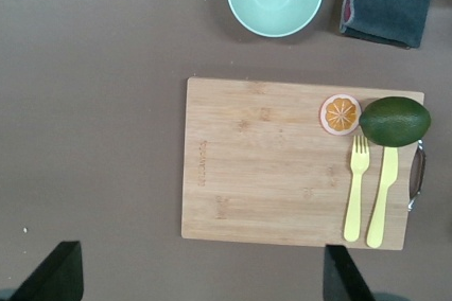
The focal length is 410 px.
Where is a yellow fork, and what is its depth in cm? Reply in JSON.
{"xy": [360, 163], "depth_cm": 57.4}
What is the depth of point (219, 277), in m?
0.628
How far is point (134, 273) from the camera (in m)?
0.630
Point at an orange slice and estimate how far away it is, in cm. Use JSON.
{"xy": [341, 110], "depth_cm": 56.7}
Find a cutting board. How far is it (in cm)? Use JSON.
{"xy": [267, 177], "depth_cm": 58.9}
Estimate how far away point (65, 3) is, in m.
0.569
